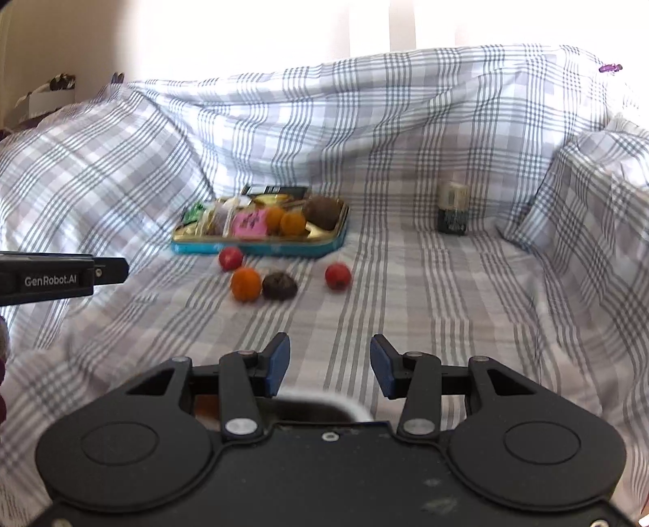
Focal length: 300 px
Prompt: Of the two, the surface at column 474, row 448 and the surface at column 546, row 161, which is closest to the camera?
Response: The surface at column 474, row 448.

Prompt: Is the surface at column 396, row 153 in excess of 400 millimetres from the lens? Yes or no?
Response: Yes.

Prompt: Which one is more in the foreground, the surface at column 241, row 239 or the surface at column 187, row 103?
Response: The surface at column 241, row 239.

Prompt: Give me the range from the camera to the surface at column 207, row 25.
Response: 481 millimetres.

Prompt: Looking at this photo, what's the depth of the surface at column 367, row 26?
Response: 454 millimetres.

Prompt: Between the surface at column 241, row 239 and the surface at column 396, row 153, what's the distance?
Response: 316 millimetres.

